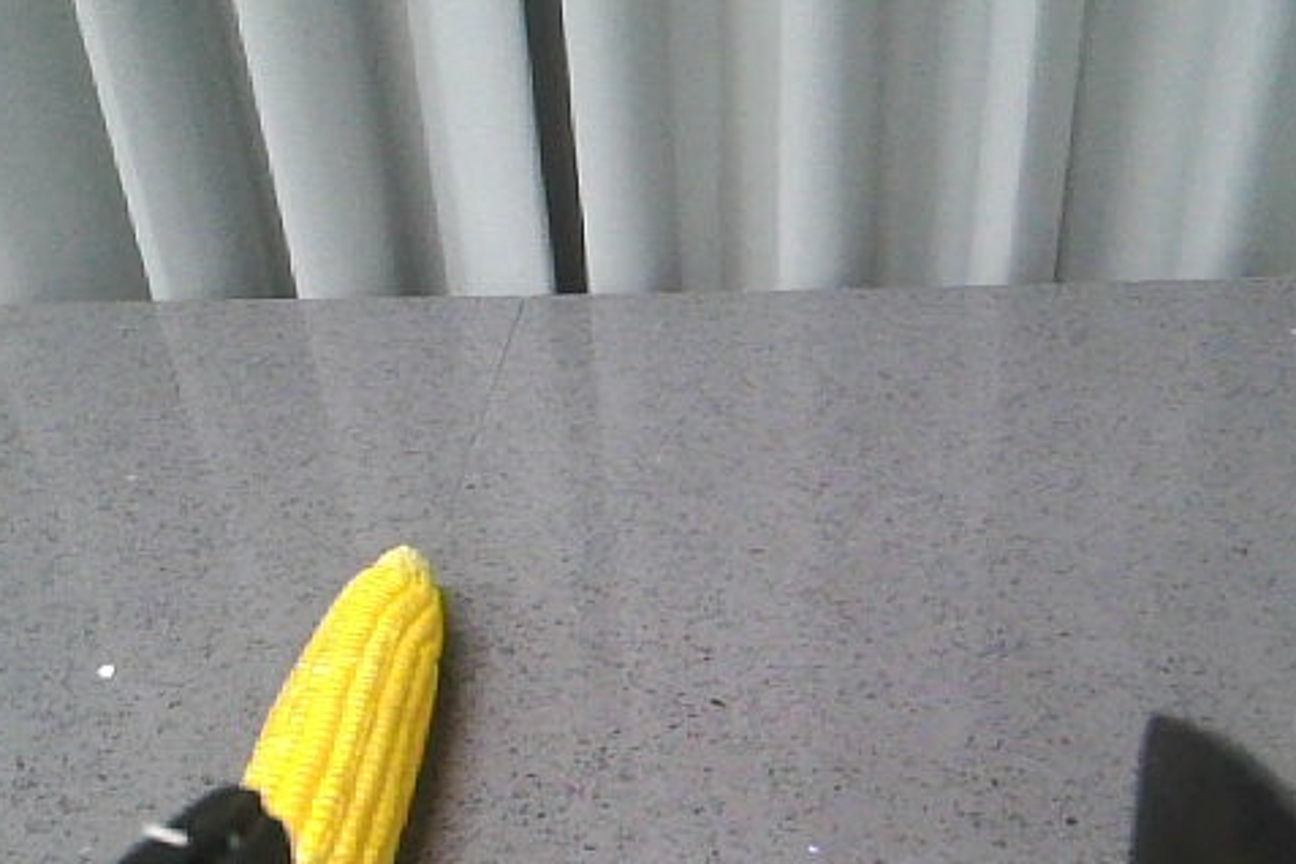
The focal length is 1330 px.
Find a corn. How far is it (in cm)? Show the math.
Pixel: (338, 756)
Edge pixels: (265, 726), (420, 768)
Size in pixels = sqrt((420 - 265)**2 + (768 - 726)**2) = 161 px
Actual size ~ 4.9 cm
Distance = focal length * actual size / size in pixels = 1330 * 4.9 / 161 = 40.5 cm
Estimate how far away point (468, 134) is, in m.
0.749
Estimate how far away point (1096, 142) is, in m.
0.766
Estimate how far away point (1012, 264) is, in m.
0.783
